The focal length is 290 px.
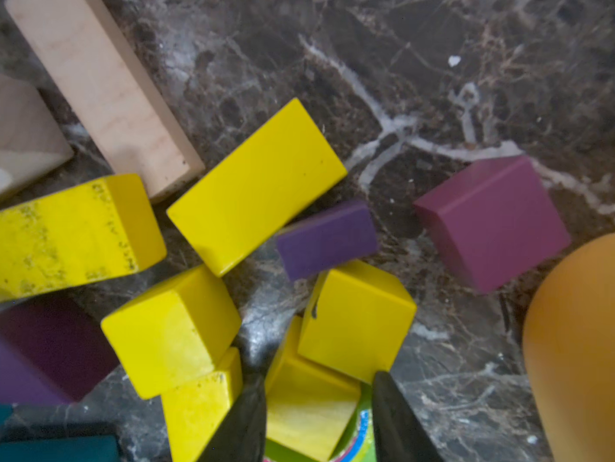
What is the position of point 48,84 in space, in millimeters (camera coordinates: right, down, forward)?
(-101, -53, 116)

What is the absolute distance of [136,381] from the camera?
0.102 meters

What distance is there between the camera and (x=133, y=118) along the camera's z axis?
0.101 metres

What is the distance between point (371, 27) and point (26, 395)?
0.564 ft

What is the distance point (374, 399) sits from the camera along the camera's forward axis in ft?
0.298

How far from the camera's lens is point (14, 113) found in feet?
0.335

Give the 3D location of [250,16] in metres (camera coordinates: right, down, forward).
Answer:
(-0.021, -0.074, 0.106)

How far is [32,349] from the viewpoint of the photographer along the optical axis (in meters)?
0.108

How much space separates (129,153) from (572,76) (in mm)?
163

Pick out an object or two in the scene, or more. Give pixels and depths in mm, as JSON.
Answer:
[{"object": "small yellow block", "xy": [310, 419], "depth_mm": 100}]

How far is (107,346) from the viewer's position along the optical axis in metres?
0.129

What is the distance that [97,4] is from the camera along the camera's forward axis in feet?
0.332

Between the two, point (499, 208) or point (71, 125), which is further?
point (71, 125)

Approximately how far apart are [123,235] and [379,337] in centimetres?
8.7

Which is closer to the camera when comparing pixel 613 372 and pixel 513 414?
pixel 613 372

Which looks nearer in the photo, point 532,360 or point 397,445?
point 397,445

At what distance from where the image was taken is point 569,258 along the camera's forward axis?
103 millimetres

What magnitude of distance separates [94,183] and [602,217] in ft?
0.601
